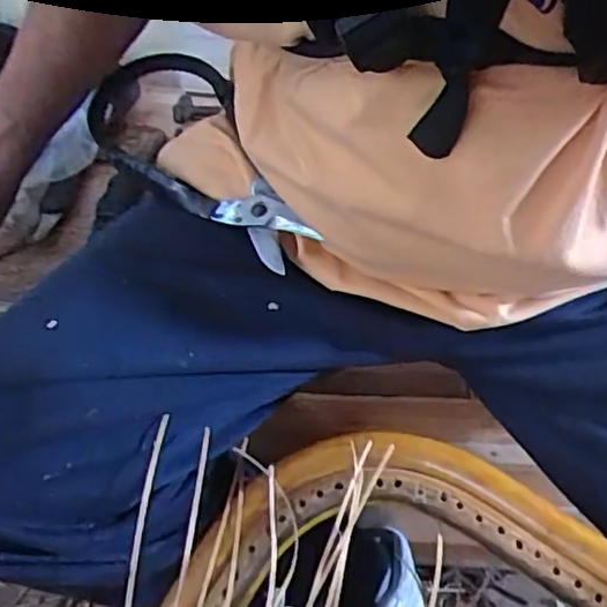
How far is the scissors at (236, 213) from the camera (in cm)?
44.0
